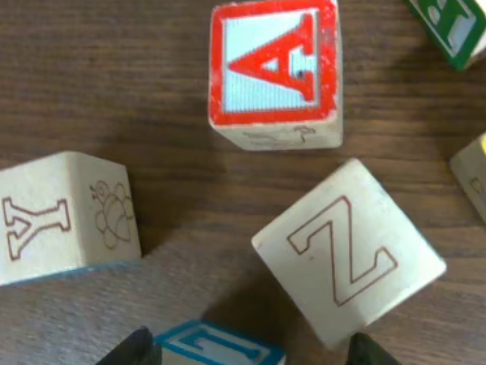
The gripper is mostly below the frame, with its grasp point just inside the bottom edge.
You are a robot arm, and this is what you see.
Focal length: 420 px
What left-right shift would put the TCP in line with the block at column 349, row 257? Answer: Close to 2.2 cm right.
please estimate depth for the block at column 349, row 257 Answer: 9.0 cm from the camera.
